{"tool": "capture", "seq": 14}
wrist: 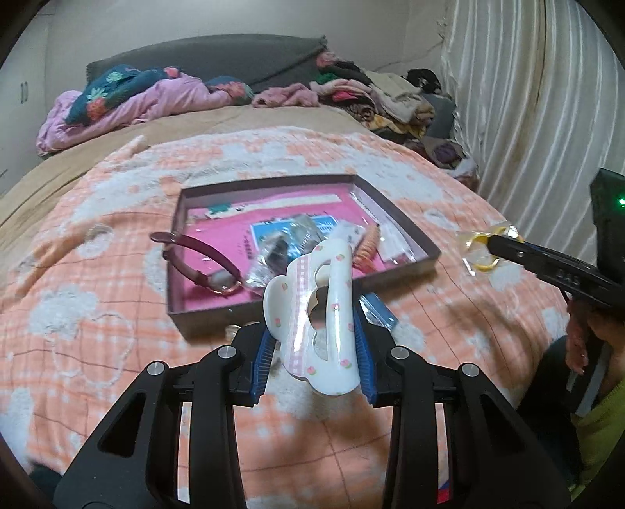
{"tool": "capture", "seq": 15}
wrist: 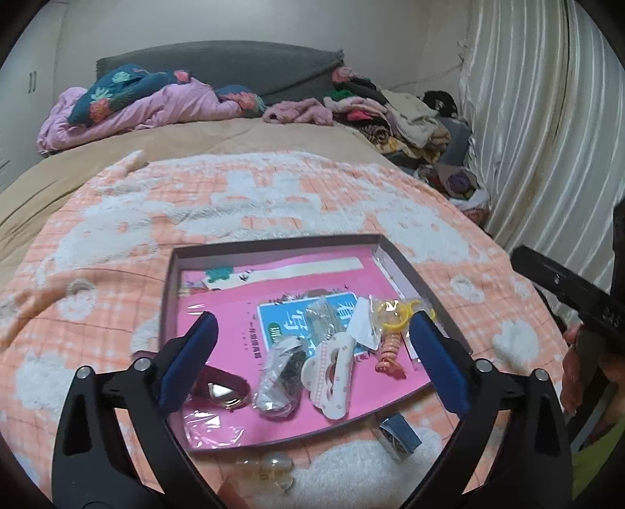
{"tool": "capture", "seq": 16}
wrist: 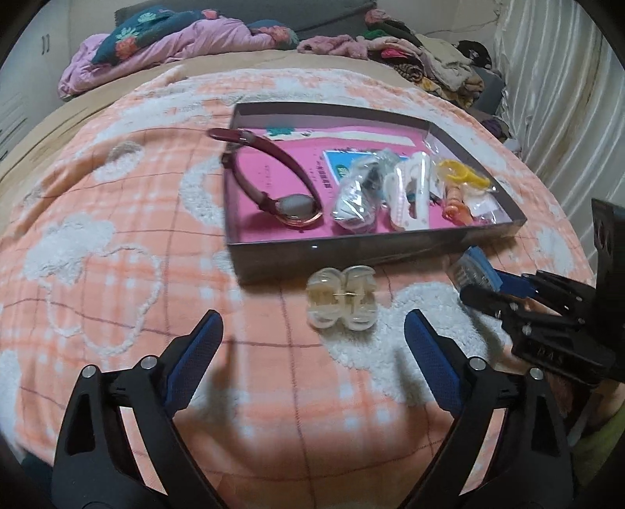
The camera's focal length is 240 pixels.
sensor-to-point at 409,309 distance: 16 centimeters
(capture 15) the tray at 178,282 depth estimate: 26 centimeters
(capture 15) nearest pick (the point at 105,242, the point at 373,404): The point at 373,404
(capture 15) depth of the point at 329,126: 131 centimeters
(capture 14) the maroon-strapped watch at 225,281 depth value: 23 centimeters
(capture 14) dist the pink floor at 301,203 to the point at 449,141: 163 centimeters
